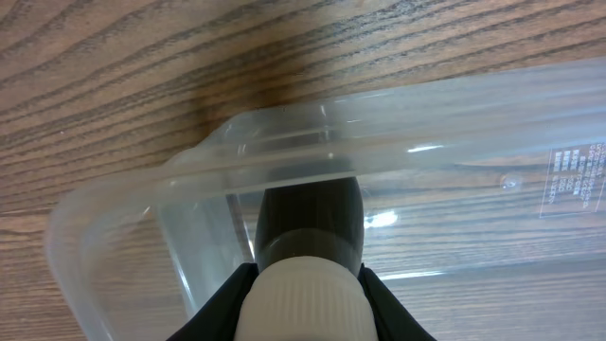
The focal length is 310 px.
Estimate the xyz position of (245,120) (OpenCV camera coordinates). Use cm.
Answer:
(-2.9, -2.5, 15.3)

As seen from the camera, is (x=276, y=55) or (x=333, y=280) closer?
(x=333, y=280)

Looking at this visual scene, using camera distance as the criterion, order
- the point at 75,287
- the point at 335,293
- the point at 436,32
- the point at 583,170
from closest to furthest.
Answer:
the point at 335,293
the point at 436,32
the point at 583,170
the point at 75,287

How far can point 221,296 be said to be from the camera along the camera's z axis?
0.071m

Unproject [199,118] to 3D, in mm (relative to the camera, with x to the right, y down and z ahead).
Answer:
(-52, -26, 154)

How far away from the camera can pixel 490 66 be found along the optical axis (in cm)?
14.2

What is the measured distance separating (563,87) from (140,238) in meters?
0.237

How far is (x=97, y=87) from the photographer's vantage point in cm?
14.8

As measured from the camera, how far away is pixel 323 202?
0.101 m

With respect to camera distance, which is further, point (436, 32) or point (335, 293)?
point (436, 32)

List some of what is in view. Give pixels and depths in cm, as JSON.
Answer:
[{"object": "ribbed white cap", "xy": [303, 298], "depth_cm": 6.5}, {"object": "bottle", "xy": [308, 213], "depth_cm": 9.5}]

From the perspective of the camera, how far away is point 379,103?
14.9 centimetres

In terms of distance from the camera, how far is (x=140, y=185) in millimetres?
166

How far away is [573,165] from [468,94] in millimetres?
73

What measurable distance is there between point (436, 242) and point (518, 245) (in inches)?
1.96

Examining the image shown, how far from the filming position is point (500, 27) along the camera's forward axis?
0.136 m

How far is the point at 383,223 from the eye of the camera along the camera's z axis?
0.176m

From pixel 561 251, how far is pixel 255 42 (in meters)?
0.210
